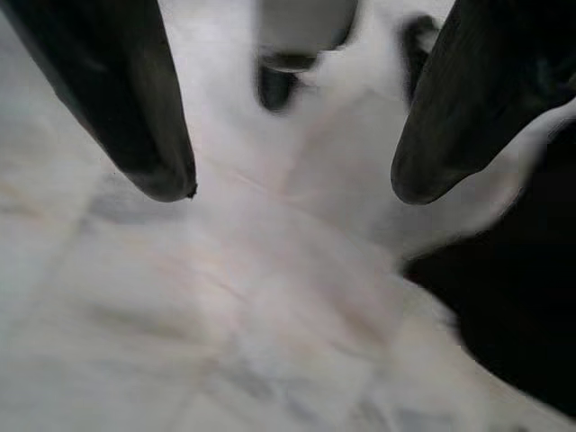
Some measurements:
How far from the camera would you say the point at (400,57) is in cm? Reply in plain English.

I'd say 58.5 cm.

How far from the camera would you say the point at (299,186) is in cm? Reply in plain English.

I'd say 61.0 cm.

How far from the camera would you say the point at (31,384) is in cm? Reply in plain English.

I'd say 79.0 cm.

How far from the camera would you say the point at (458,384) is in cm? Reply in plain English.

I'd say 78.4 cm.

How far from the camera would you say the point at (60,382) is in cm? Reply in plain English.

I'd say 78.2 cm.

How far from the camera would you say the point at (244,77) is in cm? Reply in plain English.

I'd say 57.7 cm.

